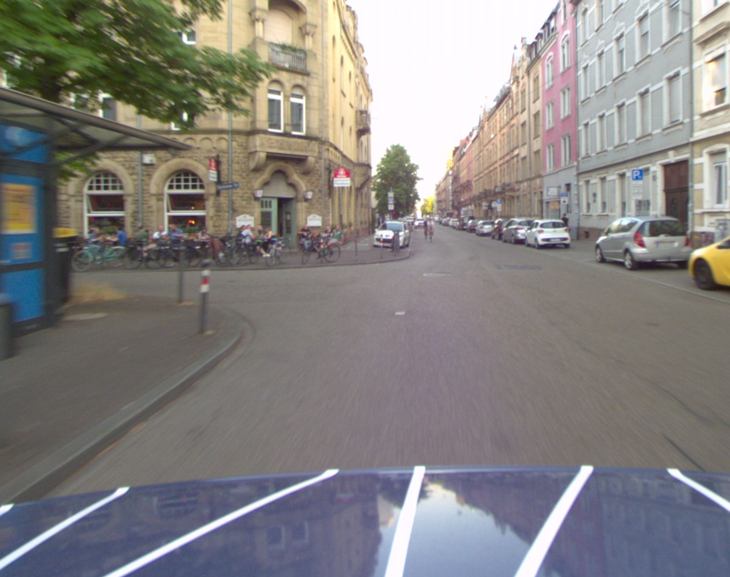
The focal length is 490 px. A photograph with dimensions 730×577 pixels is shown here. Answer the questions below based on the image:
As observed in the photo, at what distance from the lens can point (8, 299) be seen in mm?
6579

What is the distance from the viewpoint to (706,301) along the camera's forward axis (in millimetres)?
9378

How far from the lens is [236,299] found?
1137 cm

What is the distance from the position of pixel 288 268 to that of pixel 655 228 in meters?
11.7

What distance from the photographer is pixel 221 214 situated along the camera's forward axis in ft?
70.7

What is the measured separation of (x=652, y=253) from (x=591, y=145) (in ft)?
57.4

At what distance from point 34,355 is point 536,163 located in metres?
42.0

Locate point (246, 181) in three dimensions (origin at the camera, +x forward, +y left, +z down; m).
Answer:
(21.70, 5.01, -4.72)

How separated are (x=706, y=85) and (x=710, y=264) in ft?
35.4

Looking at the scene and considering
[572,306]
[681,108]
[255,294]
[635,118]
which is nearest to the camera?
[572,306]

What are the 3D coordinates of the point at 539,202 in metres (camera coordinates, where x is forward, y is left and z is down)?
(40.99, -15.38, -7.48)

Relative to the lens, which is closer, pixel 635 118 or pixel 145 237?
pixel 145 237

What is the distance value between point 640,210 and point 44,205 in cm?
2373

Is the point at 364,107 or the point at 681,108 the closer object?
the point at 681,108

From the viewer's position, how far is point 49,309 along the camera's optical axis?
7074mm

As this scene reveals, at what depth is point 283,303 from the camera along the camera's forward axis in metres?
10.5

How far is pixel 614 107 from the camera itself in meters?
24.0

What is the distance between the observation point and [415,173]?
6042 cm

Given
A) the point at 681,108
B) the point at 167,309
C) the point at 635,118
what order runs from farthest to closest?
the point at 635,118 > the point at 681,108 > the point at 167,309

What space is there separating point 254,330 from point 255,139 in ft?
48.9

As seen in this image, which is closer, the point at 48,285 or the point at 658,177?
the point at 48,285

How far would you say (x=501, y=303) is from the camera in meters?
9.19

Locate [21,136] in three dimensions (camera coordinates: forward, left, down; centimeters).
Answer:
(650, 423, -193)
